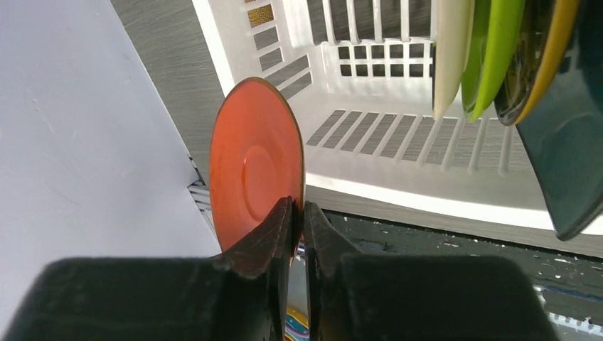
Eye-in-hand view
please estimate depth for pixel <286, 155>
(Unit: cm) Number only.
14.8
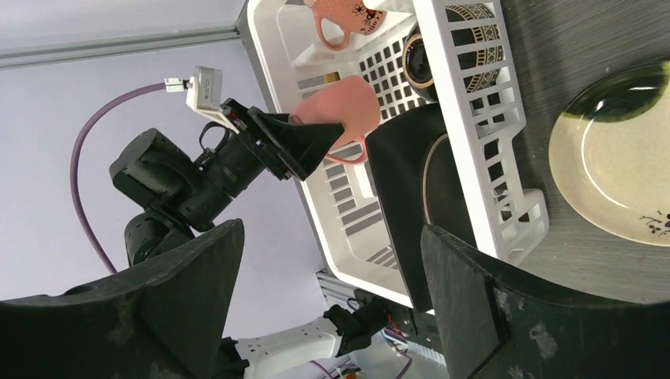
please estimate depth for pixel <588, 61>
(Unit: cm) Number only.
29.8
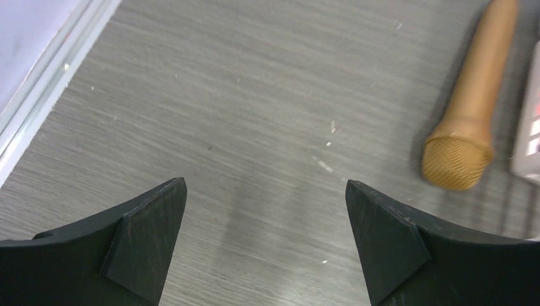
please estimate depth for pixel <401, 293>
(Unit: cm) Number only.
8.8
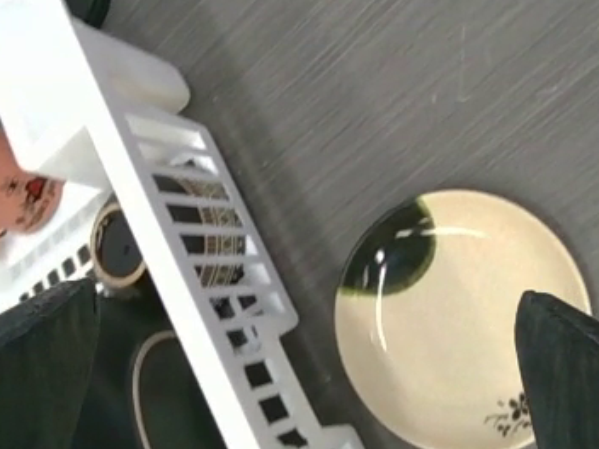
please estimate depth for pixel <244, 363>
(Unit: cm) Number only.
38.3
